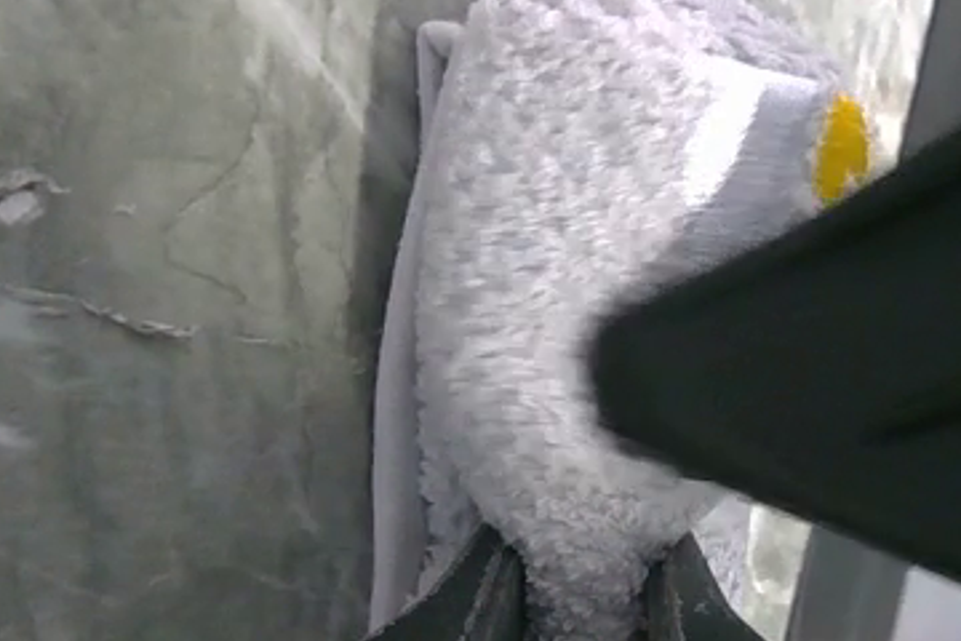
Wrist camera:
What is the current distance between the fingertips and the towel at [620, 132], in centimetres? 6.0
